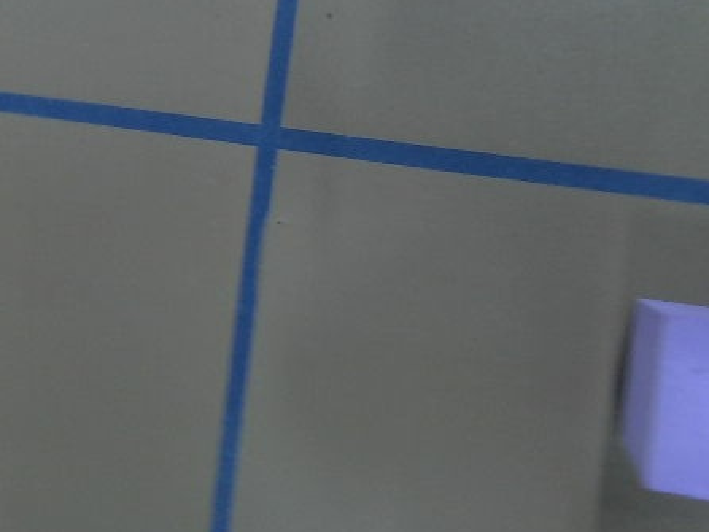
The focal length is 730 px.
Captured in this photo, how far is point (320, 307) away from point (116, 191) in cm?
11.6

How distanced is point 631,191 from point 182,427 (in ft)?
0.759

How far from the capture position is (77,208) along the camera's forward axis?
36.0 centimetres

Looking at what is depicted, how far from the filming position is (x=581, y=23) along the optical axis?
0.306 meters

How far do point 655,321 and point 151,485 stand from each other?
243mm

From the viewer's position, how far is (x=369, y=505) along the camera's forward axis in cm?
33.6

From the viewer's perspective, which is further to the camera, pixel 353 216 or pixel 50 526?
pixel 50 526

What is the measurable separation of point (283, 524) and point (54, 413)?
0.421 ft

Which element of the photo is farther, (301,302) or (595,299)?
(301,302)

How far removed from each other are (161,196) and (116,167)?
2.7 cm

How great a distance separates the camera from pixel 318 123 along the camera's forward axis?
13.08 inches

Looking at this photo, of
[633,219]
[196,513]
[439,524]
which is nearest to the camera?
[633,219]

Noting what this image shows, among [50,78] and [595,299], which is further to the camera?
[50,78]

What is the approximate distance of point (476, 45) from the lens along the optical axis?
31.6cm

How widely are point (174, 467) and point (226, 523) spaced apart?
0.120ft

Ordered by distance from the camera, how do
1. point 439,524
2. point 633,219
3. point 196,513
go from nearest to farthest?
1. point 633,219
2. point 439,524
3. point 196,513

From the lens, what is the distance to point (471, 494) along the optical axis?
326 mm

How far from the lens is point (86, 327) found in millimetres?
362

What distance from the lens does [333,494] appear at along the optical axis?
0.339 meters

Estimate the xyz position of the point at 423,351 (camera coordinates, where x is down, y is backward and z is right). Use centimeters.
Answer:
(3.8, -32.7, 3.1)

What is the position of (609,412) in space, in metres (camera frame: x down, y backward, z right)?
(0.061, -0.311, 0.107)

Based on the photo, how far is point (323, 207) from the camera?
1.095ft

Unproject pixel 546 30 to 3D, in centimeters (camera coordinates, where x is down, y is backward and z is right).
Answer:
(-10.0, -30.9, 8.1)
